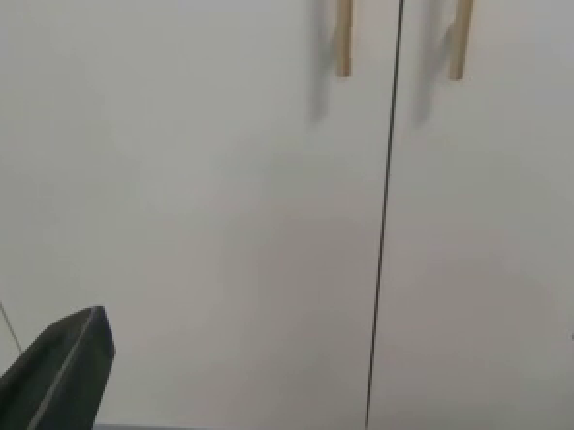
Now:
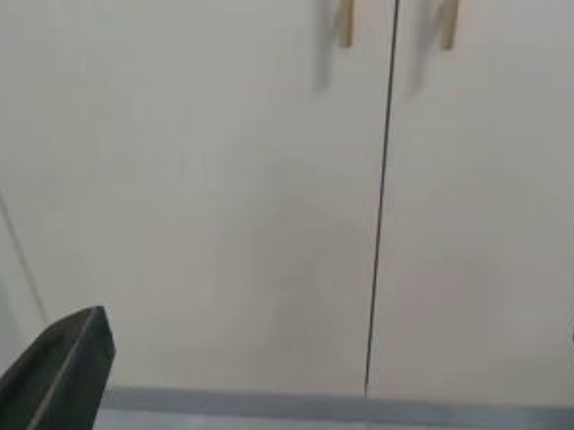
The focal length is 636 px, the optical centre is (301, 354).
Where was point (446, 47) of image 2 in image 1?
[455, 78]
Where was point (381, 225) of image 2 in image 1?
[382, 261]
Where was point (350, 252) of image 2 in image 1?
[348, 289]
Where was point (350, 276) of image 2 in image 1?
[349, 313]
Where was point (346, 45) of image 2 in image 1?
[343, 74]
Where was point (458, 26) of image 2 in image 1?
[468, 56]
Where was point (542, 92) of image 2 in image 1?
[560, 121]
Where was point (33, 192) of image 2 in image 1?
[6, 225]
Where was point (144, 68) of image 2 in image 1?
[121, 95]
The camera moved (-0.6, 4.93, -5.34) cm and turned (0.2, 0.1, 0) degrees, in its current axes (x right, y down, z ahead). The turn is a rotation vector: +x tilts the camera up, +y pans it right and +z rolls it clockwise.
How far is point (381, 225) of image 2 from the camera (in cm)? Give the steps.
Match in image 1: (382, 261)
Lens distortion: small
With the camera's turn undone = (382, 261) rotated by (-0.2, -0.1, 0) degrees = (381, 263)
Shift in y = 263 − 225 = 38 px
Pixels from centre = 263 − 354 = -91 px
Depth = (focal length × move down − pixels from centre × move ahead) / shift = (636 × 4.93 − (-91) × (-5.34)) / 38 = (3135.48 − 485.94) / 38 = 2649.54 / 38 = 69.7 cm
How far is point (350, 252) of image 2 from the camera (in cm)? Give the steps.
Match in image 1: (348, 289)
Lens distortion: small
With the camera's turn undone = (348, 289) rotated by (-0.2, -0.1, 0) degrees = (347, 291)
Shift in y = 291 − 252 = 39 px
Pixels from centre = 291 − 354 = -63 px
Depth = (focal length × move down − pixels from centre × move ahead) / shift = (636 × 4.93 − (-63) × (-5.34)) / 39 = (3135.48 − 336.42) / 39 = 2799.06 / 39 = 71.8 cm
